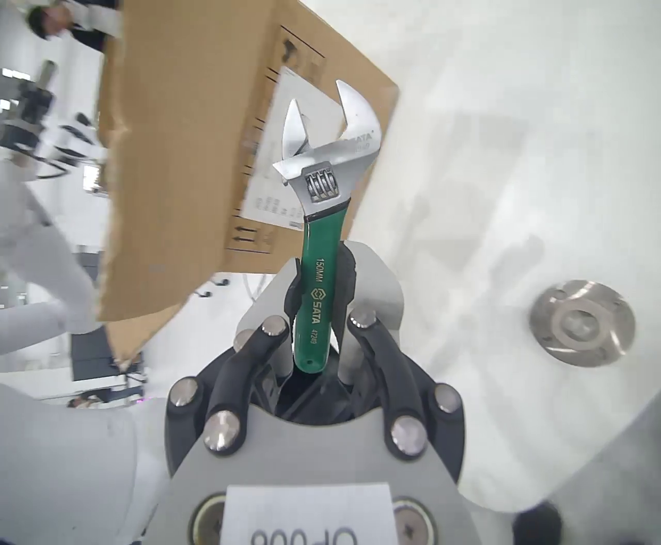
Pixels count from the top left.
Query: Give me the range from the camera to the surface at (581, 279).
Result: It's roughly 5.9 inches from the lens.
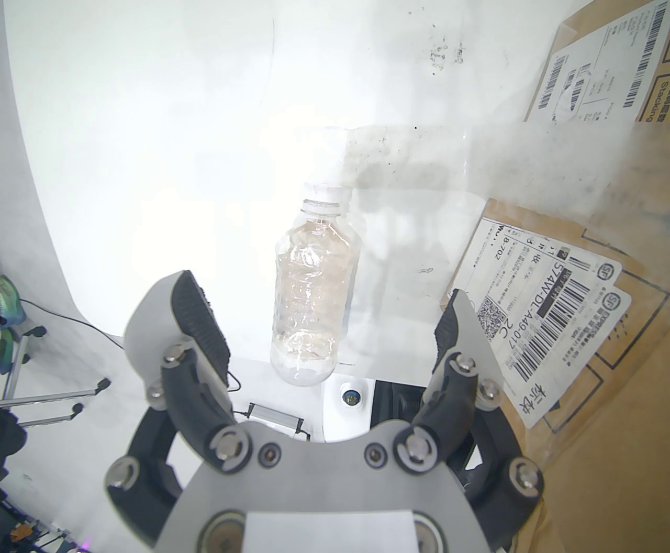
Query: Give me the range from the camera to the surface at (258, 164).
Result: It's roughly 8.5 inches from the lens.
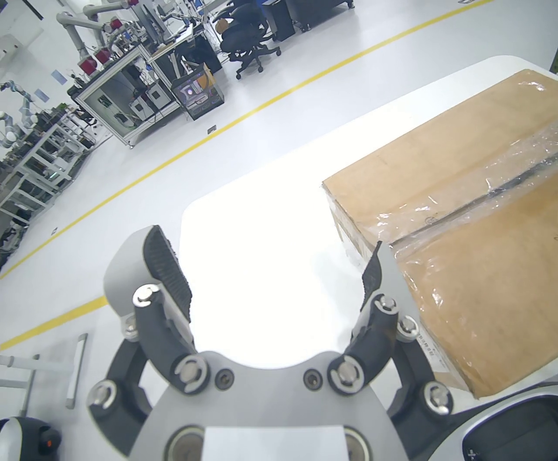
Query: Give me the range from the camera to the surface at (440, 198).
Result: It's roughly 7.7 inches from the lens.
